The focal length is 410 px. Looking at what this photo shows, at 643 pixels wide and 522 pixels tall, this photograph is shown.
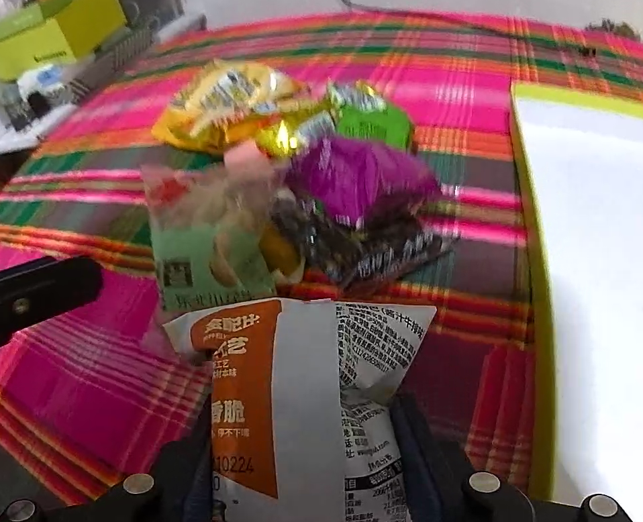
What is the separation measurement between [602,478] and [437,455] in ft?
0.317

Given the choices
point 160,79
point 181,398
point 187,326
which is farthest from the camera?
point 160,79

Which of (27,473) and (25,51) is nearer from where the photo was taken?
(27,473)

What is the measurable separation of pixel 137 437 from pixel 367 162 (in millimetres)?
159

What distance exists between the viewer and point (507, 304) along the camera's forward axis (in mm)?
177

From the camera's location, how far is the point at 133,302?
222 mm

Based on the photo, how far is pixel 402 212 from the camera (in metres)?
0.177

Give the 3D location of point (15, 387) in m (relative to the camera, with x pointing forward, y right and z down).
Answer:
(0.198, -0.192, 0.075)

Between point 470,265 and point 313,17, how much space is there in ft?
1.627

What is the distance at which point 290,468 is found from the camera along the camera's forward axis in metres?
0.085

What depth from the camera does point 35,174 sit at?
1.267 ft

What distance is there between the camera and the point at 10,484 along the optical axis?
0.506 feet

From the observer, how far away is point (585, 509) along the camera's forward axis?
0.197 feet

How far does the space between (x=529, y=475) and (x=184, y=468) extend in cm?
12.5

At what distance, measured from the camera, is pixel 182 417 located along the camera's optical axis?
170 mm

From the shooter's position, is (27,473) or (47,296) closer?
(47,296)

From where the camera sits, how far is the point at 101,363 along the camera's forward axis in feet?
0.649

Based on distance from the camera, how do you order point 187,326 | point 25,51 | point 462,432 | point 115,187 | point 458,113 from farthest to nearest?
point 25,51
point 115,187
point 458,113
point 462,432
point 187,326

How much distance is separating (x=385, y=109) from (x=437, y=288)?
117 millimetres

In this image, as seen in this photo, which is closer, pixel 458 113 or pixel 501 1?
pixel 458 113

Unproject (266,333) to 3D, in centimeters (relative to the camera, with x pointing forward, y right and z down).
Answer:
(10.4, -1.4, 1.8)

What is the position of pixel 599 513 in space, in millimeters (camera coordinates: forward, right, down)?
(57, 57, 49)

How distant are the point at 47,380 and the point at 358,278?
0.188m
